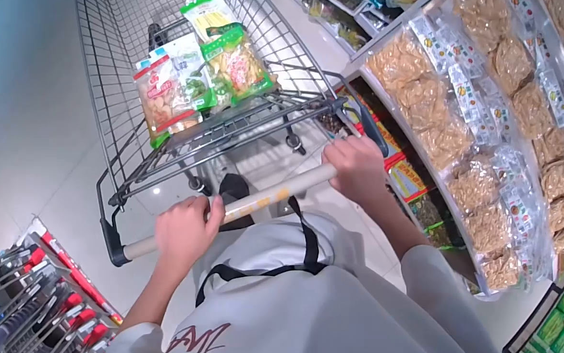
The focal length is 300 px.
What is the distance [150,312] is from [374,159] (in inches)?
16.28

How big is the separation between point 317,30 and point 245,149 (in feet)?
2.367

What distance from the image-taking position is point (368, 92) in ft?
2.899

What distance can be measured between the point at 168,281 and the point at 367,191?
32.9 centimetres

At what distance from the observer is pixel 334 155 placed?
1.493 feet

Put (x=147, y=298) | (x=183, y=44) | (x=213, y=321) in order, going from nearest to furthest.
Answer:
1. (x=213, y=321)
2. (x=147, y=298)
3. (x=183, y=44)

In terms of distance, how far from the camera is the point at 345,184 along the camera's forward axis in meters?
0.451

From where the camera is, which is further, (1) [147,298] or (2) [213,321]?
(1) [147,298]

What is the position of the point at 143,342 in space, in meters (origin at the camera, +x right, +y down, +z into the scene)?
(-0.168, 0.216, 0.304)

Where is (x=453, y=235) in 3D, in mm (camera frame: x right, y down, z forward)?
(648, 195, 941)

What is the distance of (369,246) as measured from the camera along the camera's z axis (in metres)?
1.385

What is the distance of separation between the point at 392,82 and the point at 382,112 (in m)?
0.308

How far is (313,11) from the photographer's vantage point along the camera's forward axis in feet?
4.199

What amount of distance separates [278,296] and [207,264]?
24.0 cm

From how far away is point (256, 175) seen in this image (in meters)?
1.470

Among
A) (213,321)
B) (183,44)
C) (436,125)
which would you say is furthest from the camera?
(183,44)

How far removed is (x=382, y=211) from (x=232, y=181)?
871 mm

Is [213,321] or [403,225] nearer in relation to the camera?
[213,321]

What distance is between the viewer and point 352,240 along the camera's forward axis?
0.577 m

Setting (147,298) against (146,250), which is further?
(146,250)

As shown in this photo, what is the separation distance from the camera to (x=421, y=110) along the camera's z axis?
0.589 meters

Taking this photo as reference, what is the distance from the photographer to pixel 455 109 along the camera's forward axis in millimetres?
561

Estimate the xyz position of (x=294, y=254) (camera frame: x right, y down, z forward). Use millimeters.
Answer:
(23, 127, 475)
